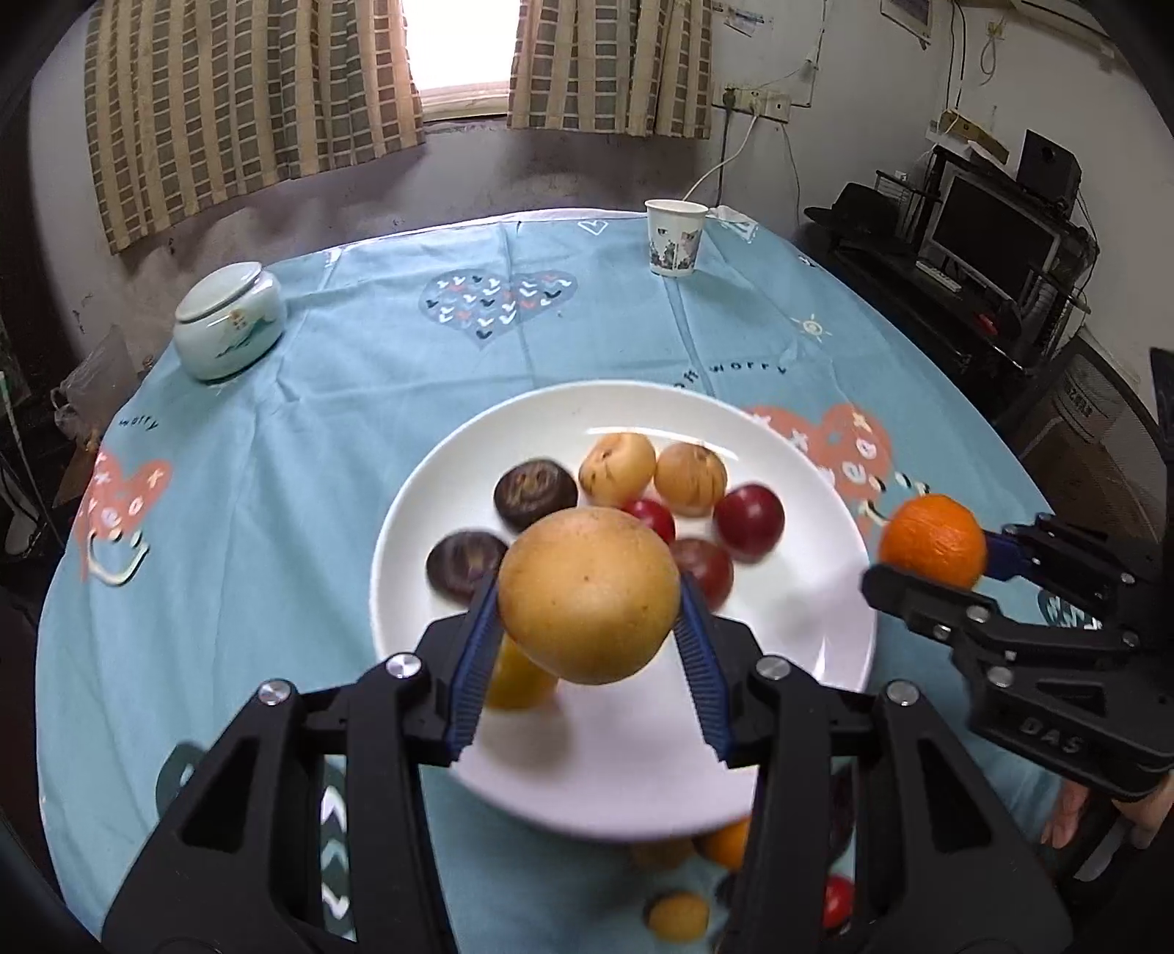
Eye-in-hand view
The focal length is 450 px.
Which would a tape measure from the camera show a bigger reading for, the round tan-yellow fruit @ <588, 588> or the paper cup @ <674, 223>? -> the paper cup
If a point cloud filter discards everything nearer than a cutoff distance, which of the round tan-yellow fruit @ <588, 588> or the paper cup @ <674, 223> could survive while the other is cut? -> the paper cup
